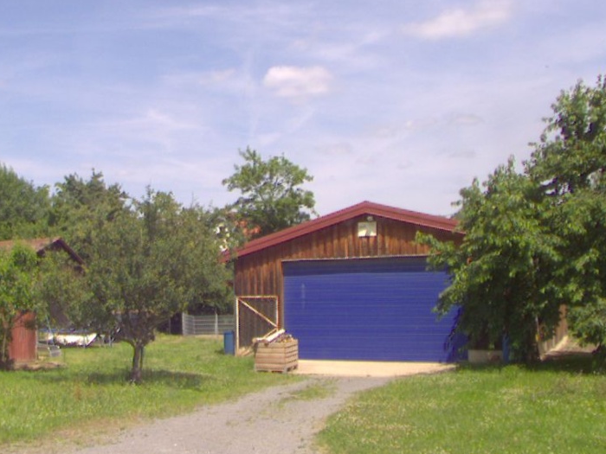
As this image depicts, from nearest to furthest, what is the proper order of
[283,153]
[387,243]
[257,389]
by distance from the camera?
[257,389], [387,243], [283,153]

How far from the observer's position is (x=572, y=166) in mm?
22069

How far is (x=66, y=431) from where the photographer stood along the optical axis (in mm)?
12759

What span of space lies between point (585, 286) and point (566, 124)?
176 inches

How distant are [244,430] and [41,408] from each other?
3562 millimetres

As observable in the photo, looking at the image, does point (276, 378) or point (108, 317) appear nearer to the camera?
point (108, 317)

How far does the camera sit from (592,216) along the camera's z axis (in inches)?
819

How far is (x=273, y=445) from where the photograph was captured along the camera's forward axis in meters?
11.9

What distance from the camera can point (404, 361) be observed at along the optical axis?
27893 mm

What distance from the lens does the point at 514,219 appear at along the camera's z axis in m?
21.2

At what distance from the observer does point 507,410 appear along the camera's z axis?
47.7ft

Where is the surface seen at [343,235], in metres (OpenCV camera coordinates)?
(1.20, 0.30, 28.55)

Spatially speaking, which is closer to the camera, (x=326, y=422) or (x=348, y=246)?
(x=326, y=422)

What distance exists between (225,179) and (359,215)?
34.3 m

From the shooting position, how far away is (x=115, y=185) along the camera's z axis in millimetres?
64491

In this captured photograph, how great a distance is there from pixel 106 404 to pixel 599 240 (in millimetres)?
11870

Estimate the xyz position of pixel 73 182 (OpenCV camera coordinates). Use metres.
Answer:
(-17.28, -3.34, 62.65)

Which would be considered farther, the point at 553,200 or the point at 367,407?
the point at 553,200

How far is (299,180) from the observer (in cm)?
6179

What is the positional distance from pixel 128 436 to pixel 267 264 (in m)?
17.2

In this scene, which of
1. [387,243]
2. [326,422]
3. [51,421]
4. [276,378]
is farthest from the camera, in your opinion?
[387,243]

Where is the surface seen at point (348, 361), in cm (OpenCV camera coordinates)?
(144, 425, 2847)

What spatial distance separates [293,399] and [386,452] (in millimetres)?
7512
